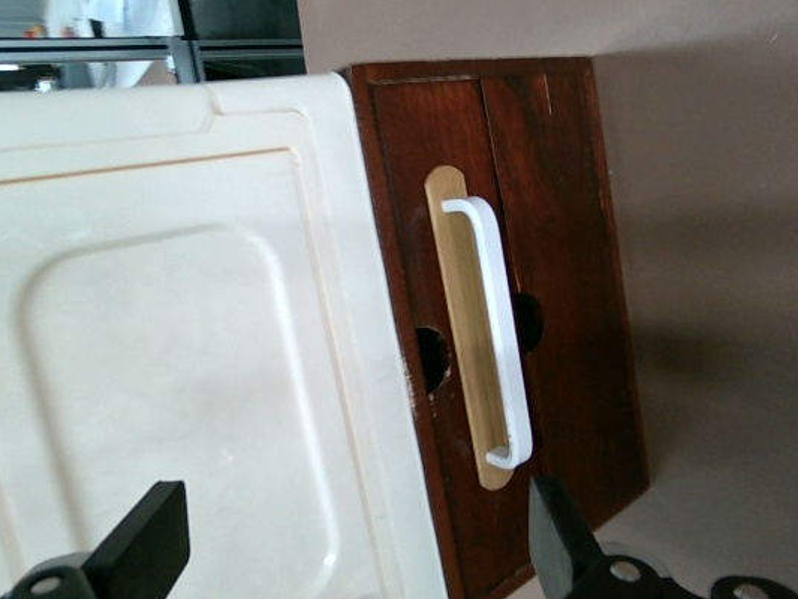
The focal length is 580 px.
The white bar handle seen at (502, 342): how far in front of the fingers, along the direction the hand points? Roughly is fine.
17 cm.
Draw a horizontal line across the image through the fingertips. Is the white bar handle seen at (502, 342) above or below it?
Above.
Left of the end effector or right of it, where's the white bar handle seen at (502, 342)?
Right.
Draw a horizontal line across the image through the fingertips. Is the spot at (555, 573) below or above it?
Below.
